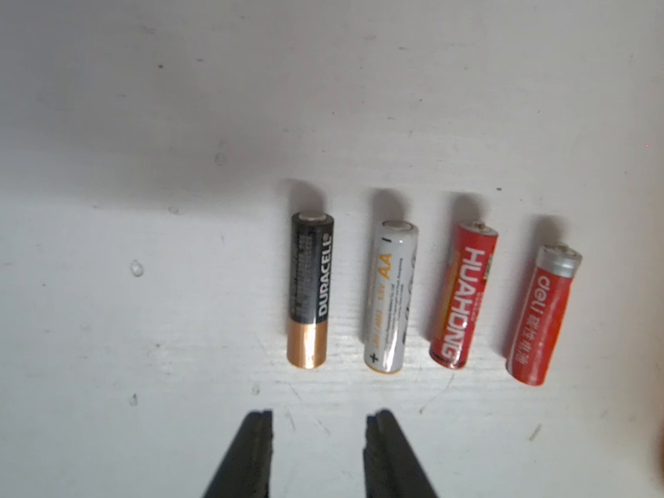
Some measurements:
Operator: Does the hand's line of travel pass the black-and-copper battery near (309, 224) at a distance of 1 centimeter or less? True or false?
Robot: false
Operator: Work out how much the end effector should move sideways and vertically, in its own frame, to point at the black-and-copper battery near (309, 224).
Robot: 0.4 centimeters left, then 2.4 centimeters up
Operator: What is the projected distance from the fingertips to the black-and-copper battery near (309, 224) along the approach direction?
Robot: 4.6 centimeters
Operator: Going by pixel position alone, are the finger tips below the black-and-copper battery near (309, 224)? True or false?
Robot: true
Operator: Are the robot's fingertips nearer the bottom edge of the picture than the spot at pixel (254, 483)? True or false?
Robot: false
